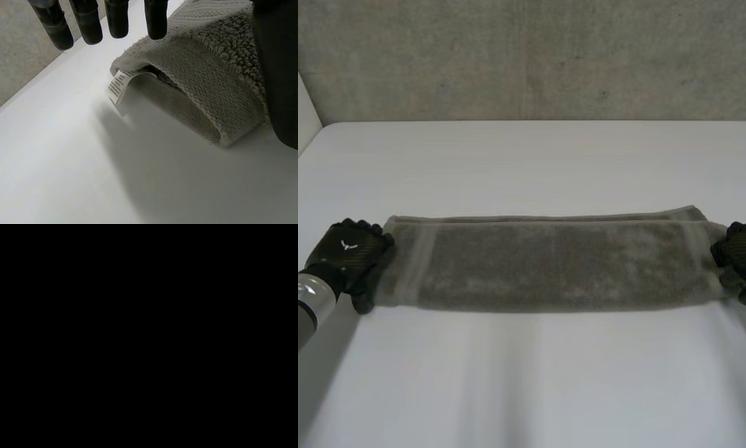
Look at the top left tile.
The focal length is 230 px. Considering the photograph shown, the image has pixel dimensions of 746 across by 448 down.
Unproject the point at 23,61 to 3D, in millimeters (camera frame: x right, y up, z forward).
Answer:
(-308, 124, 587)

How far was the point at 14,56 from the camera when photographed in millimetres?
574

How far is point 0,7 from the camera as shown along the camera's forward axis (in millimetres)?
531

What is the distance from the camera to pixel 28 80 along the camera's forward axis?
60.3cm

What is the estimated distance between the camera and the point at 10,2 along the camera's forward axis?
0.54 meters

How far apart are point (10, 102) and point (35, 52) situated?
0.14 m

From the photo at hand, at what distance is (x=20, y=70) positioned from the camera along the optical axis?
23.21 inches

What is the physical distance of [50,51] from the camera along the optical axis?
601 mm

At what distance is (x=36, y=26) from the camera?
22.52 inches

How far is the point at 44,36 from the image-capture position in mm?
585

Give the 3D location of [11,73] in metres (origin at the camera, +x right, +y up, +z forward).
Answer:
(-0.336, 0.094, 0.584)

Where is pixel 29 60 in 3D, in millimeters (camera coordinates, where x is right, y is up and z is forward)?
(-297, 129, 590)

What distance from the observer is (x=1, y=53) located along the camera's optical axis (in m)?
0.56
